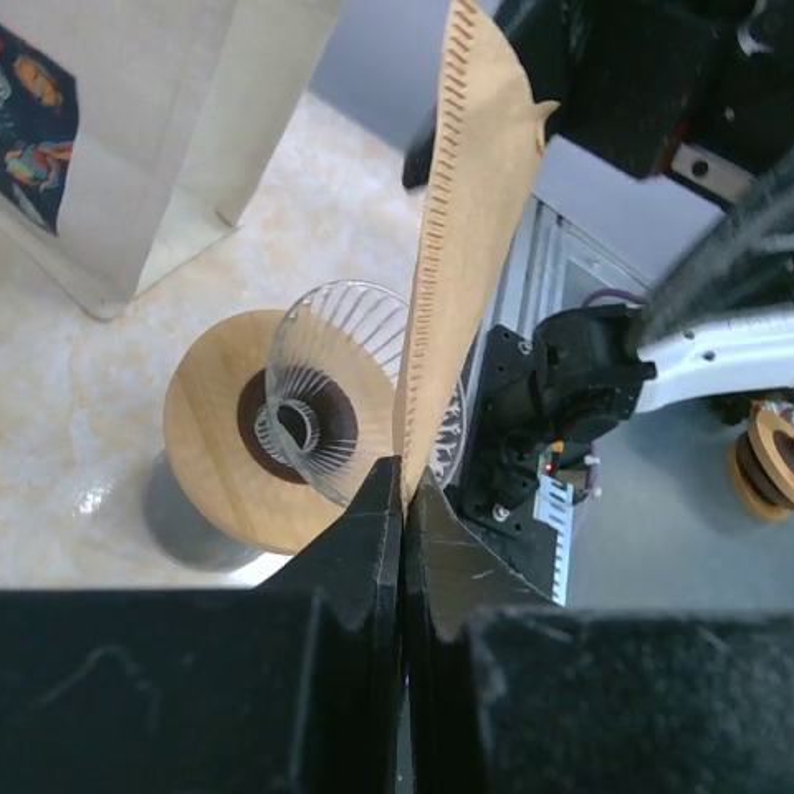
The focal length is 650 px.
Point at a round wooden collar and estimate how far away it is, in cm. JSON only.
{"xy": [275, 513], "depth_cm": 28.0}
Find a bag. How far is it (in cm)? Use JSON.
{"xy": [113, 128], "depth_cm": 32.6}
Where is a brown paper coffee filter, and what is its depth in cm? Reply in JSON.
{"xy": [492, 123], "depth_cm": 11.8}
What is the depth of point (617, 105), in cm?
21.3
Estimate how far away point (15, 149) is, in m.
0.36
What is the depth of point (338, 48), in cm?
64.8
